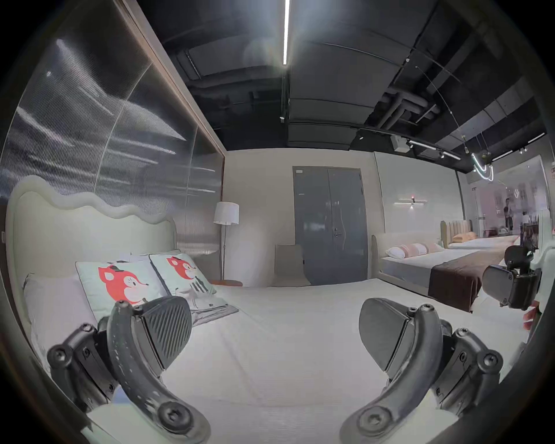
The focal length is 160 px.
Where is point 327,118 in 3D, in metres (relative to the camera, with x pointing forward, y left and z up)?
(2.217, -0.788, 1.659)

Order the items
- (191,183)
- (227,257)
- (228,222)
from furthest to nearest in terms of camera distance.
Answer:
(227,257) > (228,222) > (191,183)

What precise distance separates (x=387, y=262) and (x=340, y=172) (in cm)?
193.9

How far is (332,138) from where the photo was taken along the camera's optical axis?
2779 mm

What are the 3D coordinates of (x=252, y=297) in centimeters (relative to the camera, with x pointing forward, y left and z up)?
(107.8, 17.7, -53.8)

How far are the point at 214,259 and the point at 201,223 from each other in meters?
0.675

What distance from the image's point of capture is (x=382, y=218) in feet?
9.684

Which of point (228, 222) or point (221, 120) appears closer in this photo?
point (228, 222)

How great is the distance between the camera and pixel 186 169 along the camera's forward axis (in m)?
1.772

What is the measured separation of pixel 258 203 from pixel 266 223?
1.362 feet

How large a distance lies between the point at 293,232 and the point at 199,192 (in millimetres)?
1741

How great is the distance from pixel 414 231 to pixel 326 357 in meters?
3.605

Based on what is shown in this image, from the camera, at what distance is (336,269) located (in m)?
2.886

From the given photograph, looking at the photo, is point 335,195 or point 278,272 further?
point 335,195

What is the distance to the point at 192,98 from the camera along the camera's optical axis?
61.06 inches

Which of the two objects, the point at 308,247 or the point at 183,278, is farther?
the point at 308,247

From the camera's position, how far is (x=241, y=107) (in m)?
3.001

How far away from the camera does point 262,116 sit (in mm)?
3266

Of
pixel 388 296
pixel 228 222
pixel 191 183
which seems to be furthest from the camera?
pixel 228 222

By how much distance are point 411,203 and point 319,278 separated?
271.1 cm

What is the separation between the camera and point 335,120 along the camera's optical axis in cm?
224.3

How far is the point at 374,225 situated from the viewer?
2944 millimetres

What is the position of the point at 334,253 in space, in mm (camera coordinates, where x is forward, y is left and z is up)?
(2916, -1055, -601)
